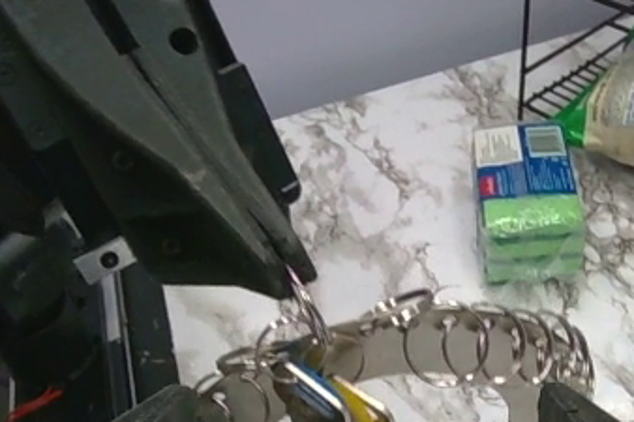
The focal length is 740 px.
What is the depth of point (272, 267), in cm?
17.9
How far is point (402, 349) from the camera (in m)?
0.174
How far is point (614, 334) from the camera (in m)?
0.534
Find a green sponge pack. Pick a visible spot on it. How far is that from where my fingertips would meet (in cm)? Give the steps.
Where the fingertips would meet: at (364, 401), depth ≈ 14.9 cm
Green sponge pack: at (529, 201), depth ≈ 54.4 cm
Forward = object depth - fingertip depth = 54.4 - 14.9 = 39.5 cm
Right of the fingertips ≈ 10.6 cm
Down from the fingertips ≈ -9.5 cm
Total distance = √(forward² + right² + down²) = √(39.5² + 10.6² + (-9.5)²) = 42.0 cm
